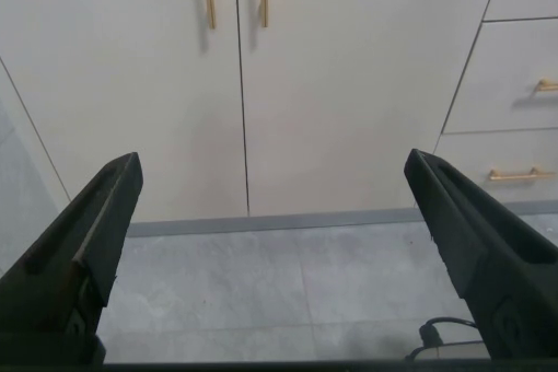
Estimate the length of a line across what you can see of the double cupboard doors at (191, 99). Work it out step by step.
True span ≈ 81.1 cm
Endpoints: (22, 99), (451, 99)
Span in pixels = 451 - 22 = 429 px
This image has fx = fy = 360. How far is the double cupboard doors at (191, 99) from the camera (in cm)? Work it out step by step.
Depth = focal length × true span / span in pixels = 360 × 81.1 / 429 = 68.1 cm
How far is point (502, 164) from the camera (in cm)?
82.3
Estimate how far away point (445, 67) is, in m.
0.65
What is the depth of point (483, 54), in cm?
63.4
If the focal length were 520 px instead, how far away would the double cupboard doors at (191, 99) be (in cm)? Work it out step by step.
Depth = focal length × true span / span in pixels = 520 × 81.1 / 429 = 98.3 cm
